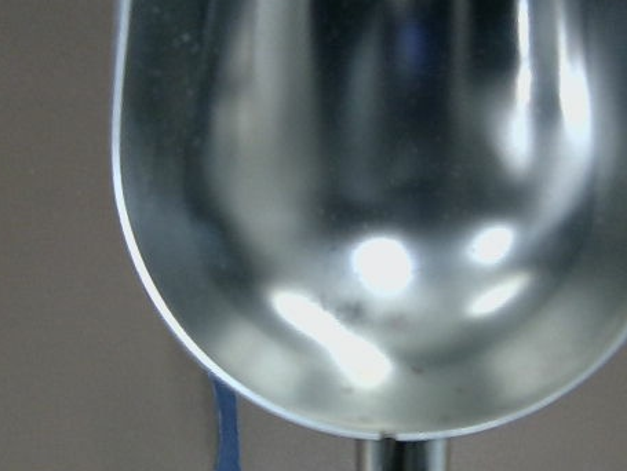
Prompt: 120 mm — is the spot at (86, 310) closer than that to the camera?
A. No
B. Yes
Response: A.

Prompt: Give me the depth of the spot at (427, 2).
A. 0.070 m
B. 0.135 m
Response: B.

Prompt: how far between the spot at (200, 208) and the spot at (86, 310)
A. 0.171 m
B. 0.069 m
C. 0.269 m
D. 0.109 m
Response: D.

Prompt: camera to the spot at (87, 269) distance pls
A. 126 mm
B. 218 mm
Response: B.

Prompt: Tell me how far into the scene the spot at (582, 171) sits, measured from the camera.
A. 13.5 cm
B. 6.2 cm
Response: A.

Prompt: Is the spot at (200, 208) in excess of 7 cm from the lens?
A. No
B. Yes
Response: B.

